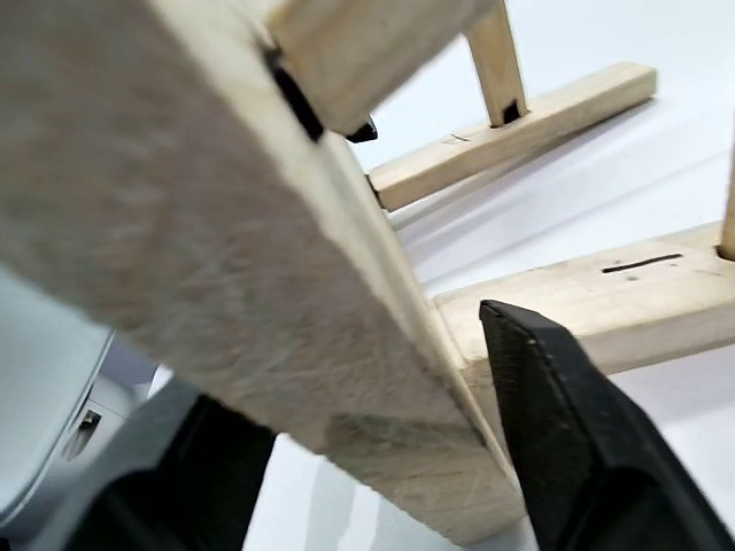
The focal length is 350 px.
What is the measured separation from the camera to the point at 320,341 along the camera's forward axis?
2.10 inches

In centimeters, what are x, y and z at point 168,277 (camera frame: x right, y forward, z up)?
(-2.7, 4.4, 0.2)

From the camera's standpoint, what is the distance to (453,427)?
6.9 cm

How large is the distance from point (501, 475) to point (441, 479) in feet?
0.051

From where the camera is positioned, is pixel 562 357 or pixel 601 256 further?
pixel 601 256

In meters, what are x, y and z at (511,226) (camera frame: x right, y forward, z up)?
(0.075, 0.197, 0.038)

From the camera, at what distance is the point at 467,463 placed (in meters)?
0.079

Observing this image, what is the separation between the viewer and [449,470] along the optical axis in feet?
0.259

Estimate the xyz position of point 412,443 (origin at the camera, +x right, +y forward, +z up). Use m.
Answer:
(0.007, 0.070, -0.030)

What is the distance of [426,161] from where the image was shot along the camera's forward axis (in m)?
0.240

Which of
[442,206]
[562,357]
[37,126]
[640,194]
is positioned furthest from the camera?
[442,206]

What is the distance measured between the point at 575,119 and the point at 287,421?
0.839 ft

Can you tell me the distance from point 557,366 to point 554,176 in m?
0.188

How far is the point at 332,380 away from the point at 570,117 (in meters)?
0.247

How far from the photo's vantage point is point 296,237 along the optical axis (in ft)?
0.146

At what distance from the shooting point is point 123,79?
0.033 m

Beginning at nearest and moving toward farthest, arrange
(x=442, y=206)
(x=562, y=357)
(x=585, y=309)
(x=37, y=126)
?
(x=37, y=126)
(x=562, y=357)
(x=585, y=309)
(x=442, y=206)

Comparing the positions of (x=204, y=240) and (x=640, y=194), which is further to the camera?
(x=640, y=194)

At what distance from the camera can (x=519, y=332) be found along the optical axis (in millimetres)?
71

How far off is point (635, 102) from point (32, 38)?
29.2cm

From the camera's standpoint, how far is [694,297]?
0.363ft
